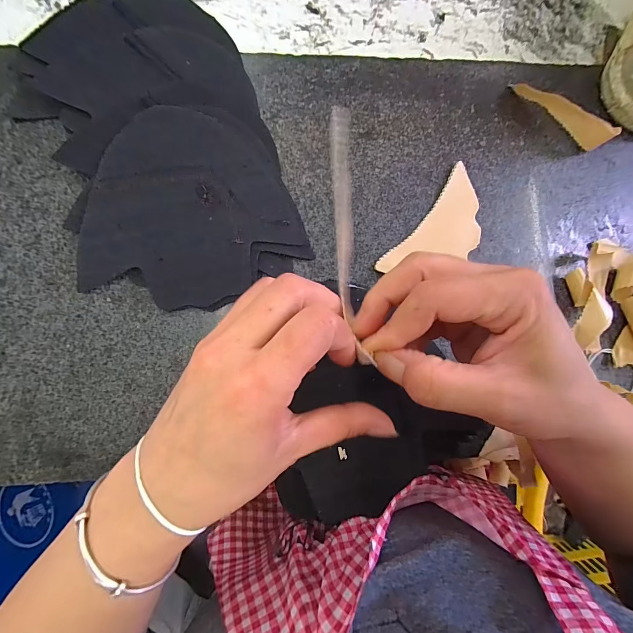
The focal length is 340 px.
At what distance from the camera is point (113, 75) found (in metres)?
0.289

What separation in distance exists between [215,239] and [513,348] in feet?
0.792

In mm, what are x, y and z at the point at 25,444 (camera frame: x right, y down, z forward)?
(-235, 104, 273)

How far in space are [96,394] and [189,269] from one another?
5.13 inches

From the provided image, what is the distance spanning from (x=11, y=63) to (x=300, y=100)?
25.3 cm

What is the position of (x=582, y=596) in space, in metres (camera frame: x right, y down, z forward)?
(0.139, 0.146, 0.173)

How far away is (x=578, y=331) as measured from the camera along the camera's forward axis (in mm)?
315

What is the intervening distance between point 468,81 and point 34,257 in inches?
17.50

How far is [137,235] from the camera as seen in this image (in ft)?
0.940

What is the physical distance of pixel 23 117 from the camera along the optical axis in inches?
11.59

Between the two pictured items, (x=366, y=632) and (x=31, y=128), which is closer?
(x=366, y=632)

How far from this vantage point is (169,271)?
11.45 inches

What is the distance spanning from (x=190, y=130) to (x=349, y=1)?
0.793ft

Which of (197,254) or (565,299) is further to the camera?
(565,299)

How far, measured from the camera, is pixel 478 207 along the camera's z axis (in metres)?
0.333

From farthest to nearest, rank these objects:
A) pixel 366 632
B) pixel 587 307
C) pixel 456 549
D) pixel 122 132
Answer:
pixel 587 307 > pixel 122 132 > pixel 456 549 > pixel 366 632

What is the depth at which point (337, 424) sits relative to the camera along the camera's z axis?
0.178 metres

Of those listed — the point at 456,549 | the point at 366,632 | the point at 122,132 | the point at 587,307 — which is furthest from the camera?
the point at 587,307

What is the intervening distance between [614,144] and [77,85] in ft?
1.734

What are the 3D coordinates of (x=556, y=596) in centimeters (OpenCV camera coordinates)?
(12.3, 14.3, 17.0)

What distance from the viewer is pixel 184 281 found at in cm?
29.2

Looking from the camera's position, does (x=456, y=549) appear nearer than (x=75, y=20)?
Yes

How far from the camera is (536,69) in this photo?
360mm
